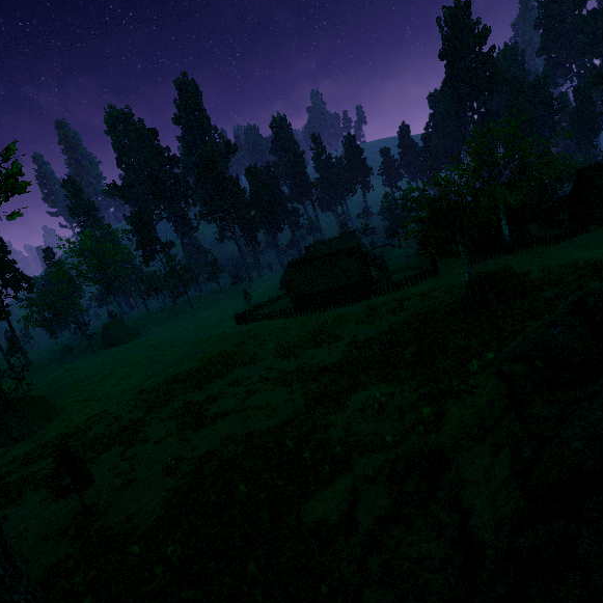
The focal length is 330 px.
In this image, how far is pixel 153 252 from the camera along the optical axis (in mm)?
76933

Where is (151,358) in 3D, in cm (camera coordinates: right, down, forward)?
(-2207, 828, 4861)

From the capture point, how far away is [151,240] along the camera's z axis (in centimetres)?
7554

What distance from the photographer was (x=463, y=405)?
28.0 ft

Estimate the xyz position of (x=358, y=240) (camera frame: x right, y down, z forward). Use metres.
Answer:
(12.90, -13.95, 74.74)

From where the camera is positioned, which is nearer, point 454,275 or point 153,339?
point 454,275

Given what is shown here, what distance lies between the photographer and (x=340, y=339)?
31852 mm

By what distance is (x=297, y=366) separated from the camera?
28.2 metres

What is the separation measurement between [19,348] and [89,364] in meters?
24.1

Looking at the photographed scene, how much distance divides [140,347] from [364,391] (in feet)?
173

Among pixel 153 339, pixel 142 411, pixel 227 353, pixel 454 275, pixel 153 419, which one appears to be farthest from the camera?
pixel 153 339

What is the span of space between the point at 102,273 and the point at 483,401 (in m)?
78.3

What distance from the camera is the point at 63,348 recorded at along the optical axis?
70352mm

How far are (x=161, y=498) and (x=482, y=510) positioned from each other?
1353cm

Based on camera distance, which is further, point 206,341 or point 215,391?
point 206,341

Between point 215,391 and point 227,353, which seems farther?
point 227,353

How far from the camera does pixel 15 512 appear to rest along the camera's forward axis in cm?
1868

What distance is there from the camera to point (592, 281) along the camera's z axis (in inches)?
716

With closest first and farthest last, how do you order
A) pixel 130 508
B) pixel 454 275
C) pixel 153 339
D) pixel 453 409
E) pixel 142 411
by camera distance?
pixel 453 409 → pixel 130 508 → pixel 142 411 → pixel 454 275 → pixel 153 339

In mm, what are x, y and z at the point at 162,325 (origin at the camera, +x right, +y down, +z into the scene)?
(-30899, 5169, 73476)

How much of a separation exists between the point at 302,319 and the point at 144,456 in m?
23.8

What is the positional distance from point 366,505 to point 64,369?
65373 millimetres

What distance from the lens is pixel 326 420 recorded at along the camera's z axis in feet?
48.2
